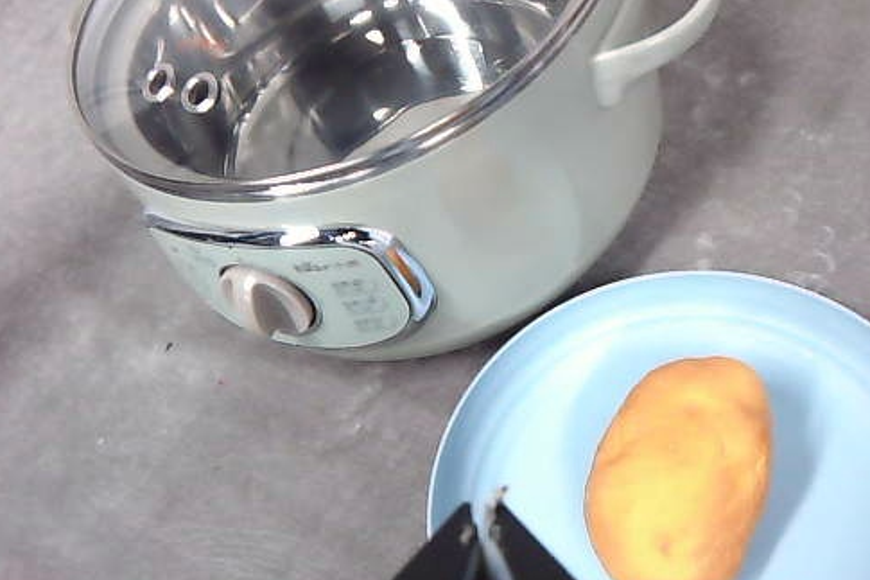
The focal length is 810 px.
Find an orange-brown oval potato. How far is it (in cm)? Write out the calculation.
Location: (680, 469)
Opposite edges: (589, 483), (768, 483)
Size in the image = 768 − 589 = 179 px
True size ≈ 6.1 cm
Distance = focal length × true size / size in the image = 810 × 6.1 / 179 = 27.6 cm
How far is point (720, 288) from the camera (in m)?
0.35
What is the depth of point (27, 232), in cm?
52.8
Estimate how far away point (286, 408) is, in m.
0.41
